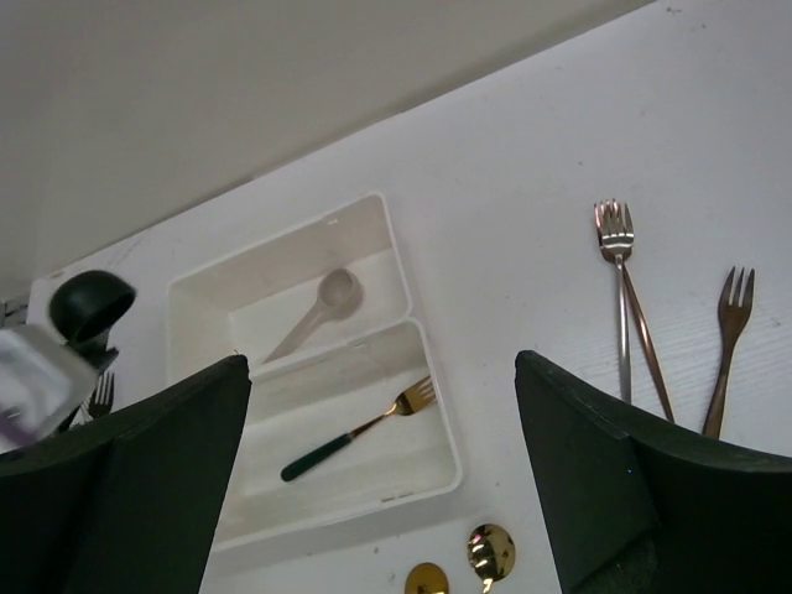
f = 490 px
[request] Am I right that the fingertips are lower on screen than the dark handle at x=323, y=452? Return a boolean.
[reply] False.
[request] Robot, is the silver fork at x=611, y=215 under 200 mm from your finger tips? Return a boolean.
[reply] False
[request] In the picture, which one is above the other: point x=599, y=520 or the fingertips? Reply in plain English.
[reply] In the picture, the fingertips are above point x=599, y=520.
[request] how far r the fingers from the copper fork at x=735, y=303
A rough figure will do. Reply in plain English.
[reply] The copper fork at x=735, y=303 lies roughly 394 mm from the fingertips.
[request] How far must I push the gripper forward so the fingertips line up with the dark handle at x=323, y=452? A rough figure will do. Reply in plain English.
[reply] Projected onto the approach axis, the distance from the fingertips to the dark handle at x=323, y=452 comes to 117 mm.
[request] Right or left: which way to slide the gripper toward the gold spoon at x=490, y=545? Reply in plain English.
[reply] In the photo, the gold spoon at x=490, y=545 is found to the right of the gripper.
